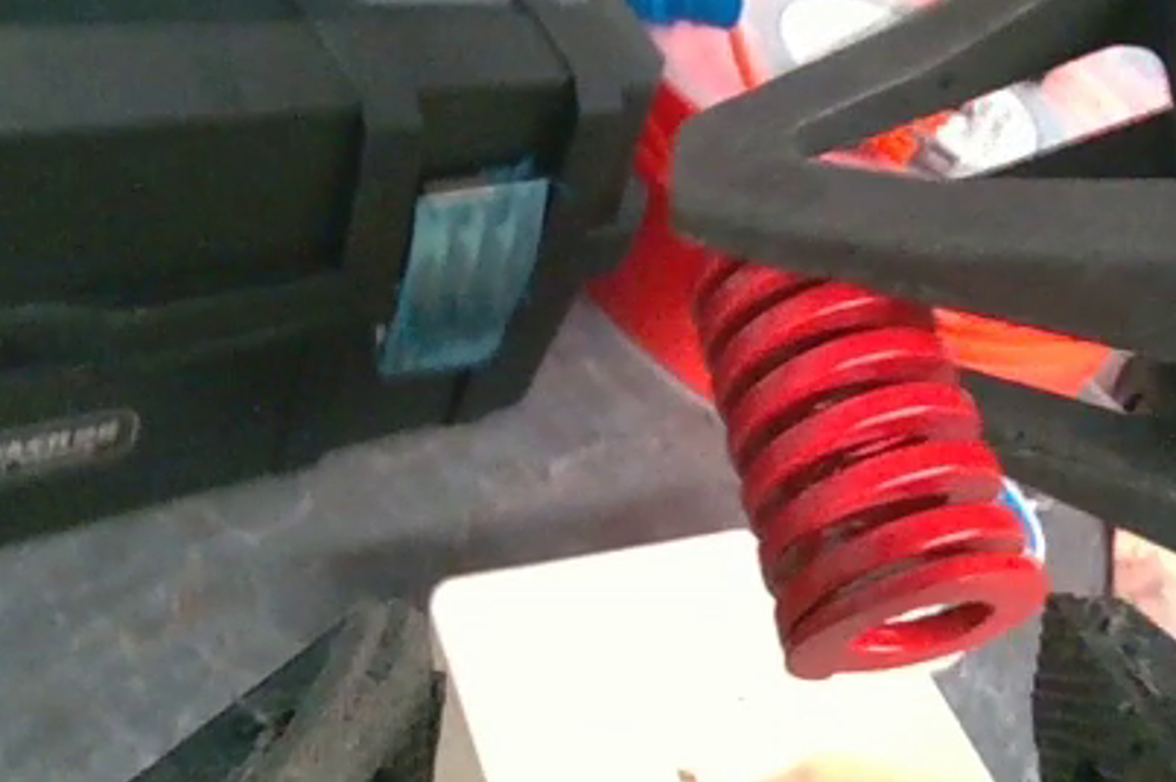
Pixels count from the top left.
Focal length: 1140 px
1. Jaw opening for the red coil spring? [meters]
0.028 m
2. How long is the red coil spring from one end to the other? [meters]
0.045 m
3. Along the viewing direction, how far away is the red coil spring? [meters]
0.118 m
